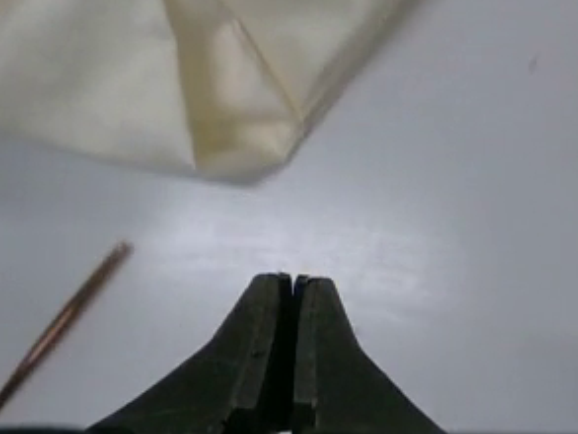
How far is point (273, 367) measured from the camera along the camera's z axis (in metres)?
0.10

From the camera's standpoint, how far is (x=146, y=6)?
1.255 feet

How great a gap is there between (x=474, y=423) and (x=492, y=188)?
0.367 feet

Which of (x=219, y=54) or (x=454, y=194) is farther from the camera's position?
(x=219, y=54)

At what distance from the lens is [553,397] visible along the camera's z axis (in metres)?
0.35

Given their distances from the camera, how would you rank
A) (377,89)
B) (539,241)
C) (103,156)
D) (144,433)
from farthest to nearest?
(103,156) → (377,89) → (539,241) → (144,433)

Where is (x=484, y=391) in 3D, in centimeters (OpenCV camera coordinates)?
(9.2, 8.2, 36.4)

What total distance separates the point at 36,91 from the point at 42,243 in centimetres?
8.7

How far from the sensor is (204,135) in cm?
40.3

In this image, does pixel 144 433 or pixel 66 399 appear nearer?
pixel 144 433

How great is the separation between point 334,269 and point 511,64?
0.13 meters

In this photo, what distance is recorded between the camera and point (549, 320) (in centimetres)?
35.7

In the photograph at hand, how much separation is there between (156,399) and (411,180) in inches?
12.18

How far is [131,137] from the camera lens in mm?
411

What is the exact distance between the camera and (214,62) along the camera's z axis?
0.41 m

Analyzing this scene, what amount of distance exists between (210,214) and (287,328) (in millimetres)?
305

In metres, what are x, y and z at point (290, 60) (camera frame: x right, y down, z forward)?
(0.001, -0.082, 0.405)

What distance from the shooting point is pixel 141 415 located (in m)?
0.08

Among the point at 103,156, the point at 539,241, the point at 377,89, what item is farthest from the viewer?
the point at 103,156

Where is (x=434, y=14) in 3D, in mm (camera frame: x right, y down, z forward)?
(74, -102, 386)

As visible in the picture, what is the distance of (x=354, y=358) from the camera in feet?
0.33

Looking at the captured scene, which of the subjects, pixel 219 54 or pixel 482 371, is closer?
pixel 482 371
